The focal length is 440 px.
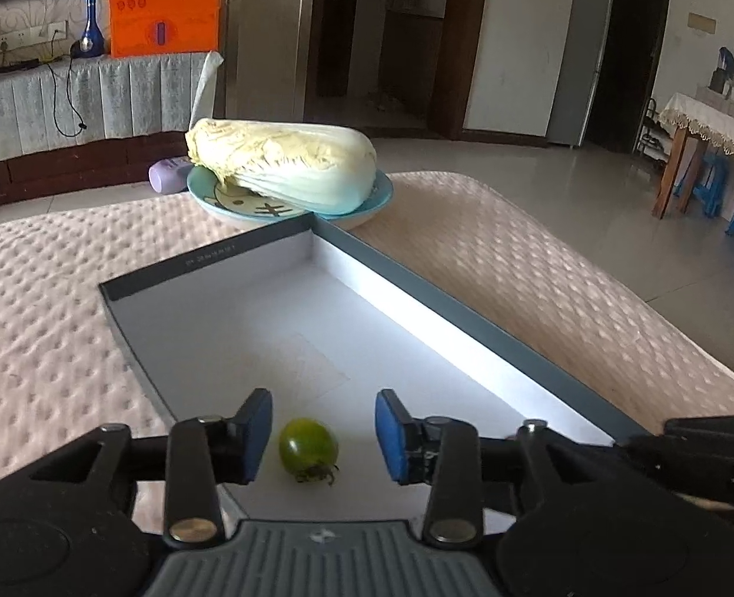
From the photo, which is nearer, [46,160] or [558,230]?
[46,160]

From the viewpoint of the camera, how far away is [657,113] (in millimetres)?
3095

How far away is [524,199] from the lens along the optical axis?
2.023 meters

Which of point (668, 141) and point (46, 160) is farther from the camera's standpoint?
point (668, 141)

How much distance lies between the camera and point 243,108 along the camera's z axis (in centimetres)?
187.8

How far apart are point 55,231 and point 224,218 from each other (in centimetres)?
17.5

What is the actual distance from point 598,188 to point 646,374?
2.614 metres

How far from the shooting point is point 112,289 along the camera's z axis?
0.236m

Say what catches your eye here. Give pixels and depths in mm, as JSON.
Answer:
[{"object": "shallow grey-rimmed box", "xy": [444, 314], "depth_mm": 273}, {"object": "orange bag", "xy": [164, 5], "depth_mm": 1147}, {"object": "pale cabbage", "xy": [285, 166], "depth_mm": 378}, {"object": "covered bench", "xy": [61, 105], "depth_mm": 1168}, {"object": "light blue plate", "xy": [373, 205], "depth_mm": 405}, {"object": "small green tomato", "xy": [308, 449], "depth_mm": 181}]

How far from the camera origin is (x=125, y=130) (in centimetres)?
135.6

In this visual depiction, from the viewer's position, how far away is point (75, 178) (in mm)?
1346

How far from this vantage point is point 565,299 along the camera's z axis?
366 millimetres

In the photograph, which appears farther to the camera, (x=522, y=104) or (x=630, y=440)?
(x=522, y=104)

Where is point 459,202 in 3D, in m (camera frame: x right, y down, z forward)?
(0.110, -0.113, 0.505)

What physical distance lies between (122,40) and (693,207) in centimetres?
377.9

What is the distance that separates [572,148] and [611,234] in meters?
1.586

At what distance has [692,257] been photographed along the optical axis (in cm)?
193.6

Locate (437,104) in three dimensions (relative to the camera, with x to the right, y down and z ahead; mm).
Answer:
(468, -1234, 2600)
